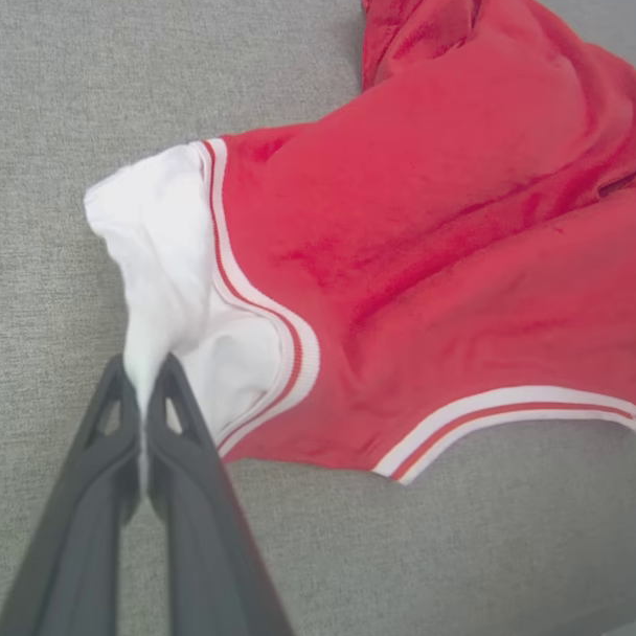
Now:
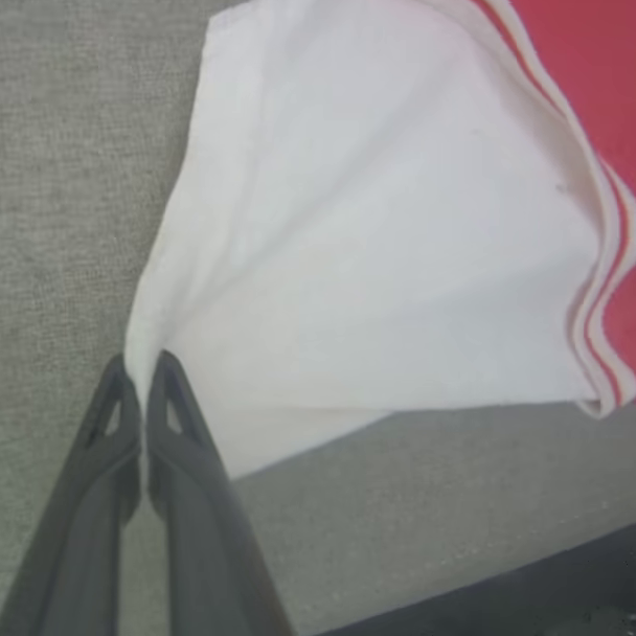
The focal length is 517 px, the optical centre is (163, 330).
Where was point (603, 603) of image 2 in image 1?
out of view
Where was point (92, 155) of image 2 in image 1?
[2, 337]
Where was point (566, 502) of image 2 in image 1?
out of view
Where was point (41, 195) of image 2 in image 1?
out of view
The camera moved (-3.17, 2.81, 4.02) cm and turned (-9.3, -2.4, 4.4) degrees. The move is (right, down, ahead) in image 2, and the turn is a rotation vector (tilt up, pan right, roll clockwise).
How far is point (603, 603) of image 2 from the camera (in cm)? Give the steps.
In image 1: out of view, so can't triangulate
Depth ≈ 41.2 cm
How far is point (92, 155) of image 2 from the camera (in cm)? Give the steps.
In image 1: (2, 337)
Lens distortion: small
Without the rotation = (2, 337) rotated by (9.3, 2.4, -4.4) degrees = (22, 265)
Parallax in y = 265 − 155 = 110 px
Pixels from centre = 265 − 330 = -65 px
Depth = (focal length × move down − pixels from centre × move ahead) / parallax = (517 × 2.81 − (-65) × 4.02) / 110 = (1452.77 − (-261.3)) / 110 = 1714.07 / 110 = 15.6 cm
